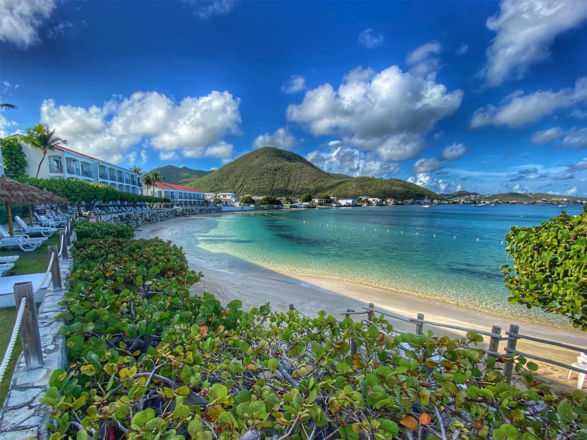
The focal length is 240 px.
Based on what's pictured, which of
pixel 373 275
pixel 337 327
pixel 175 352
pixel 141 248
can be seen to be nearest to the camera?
pixel 175 352

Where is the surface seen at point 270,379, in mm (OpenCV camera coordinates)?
(-194, 1362, 2057)

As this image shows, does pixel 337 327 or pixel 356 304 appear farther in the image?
pixel 356 304

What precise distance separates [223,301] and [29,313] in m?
6.07

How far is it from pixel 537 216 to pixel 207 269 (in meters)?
83.3

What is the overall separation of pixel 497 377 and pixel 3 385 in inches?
180

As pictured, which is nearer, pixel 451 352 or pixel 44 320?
pixel 451 352

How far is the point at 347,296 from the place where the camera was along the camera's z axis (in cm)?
974

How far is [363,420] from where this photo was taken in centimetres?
159

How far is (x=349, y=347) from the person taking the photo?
237 centimetres

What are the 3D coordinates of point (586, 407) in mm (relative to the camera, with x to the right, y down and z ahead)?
(1989, 1274, 1639)

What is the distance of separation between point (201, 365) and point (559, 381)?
7.16 m

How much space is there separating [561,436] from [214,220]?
152ft

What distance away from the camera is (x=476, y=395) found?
1.66 meters

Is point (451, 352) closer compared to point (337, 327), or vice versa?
point (451, 352)

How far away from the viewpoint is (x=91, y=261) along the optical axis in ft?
16.4

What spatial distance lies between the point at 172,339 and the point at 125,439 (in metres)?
0.74

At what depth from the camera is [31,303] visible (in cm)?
236

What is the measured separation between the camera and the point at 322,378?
212 centimetres

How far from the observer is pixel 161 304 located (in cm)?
320

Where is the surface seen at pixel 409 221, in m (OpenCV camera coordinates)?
(22.32, 0.33, 46.34)

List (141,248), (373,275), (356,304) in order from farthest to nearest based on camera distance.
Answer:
1. (373,275)
2. (356,304)
3. (141,248)

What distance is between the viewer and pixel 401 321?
25.0 ft
